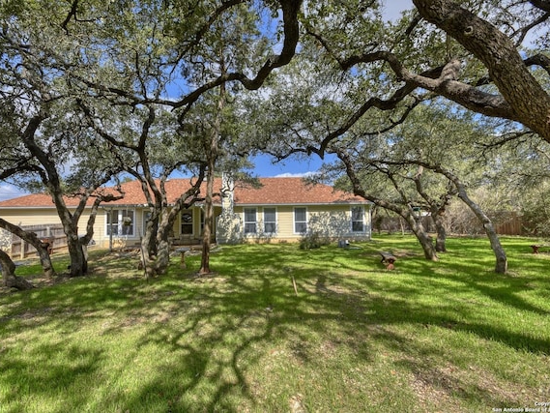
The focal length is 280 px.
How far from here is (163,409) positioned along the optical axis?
2.36m

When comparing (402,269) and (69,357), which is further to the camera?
(402,269)

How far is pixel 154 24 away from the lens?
586cm

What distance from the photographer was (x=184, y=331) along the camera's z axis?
13.2 feet

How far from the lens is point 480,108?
9.64ft

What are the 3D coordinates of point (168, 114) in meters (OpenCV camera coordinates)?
(-3.77, -3.24, 9.66)

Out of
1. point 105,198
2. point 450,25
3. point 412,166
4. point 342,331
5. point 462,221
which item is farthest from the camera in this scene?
point 462,221

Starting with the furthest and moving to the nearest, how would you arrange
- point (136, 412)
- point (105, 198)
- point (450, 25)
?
point (105, 198), point (450, 25), point (136, 412)

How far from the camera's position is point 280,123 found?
9747 millimetres

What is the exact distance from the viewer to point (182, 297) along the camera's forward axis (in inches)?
229

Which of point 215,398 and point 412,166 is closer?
point 215,398

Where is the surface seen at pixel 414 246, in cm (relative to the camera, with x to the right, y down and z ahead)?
(784, 224, 1593)

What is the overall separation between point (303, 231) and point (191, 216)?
775 cm

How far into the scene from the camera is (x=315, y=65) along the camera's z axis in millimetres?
7079

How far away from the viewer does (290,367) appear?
3.06 meters

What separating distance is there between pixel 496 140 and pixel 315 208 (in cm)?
1087

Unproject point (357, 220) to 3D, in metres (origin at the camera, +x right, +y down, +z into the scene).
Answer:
(5.57, 0.92, 19.08)

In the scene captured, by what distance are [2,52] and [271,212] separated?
1510 centimetres

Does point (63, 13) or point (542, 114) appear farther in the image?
point (63, 13)

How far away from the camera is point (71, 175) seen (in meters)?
9.66

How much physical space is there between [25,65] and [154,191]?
4266 mm

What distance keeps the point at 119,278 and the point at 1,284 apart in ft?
10.3

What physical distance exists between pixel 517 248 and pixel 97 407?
17612 millimetres
